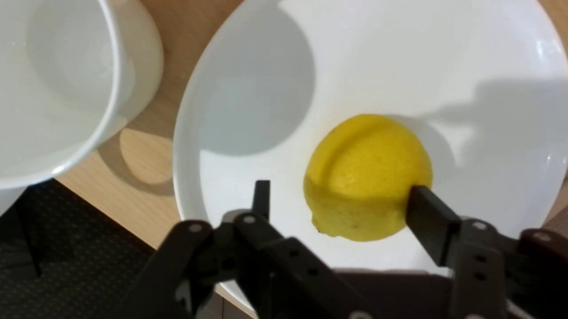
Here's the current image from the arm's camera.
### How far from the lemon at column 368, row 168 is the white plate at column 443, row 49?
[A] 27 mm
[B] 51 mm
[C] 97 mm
C

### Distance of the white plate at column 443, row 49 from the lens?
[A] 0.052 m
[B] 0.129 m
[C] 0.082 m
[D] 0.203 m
D

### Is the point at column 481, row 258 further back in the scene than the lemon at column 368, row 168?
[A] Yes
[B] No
B

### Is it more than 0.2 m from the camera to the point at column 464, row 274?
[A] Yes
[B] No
B

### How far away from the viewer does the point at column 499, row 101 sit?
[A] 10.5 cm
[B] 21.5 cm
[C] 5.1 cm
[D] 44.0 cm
B

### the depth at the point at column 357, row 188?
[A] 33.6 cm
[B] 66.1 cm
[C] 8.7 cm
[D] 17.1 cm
D

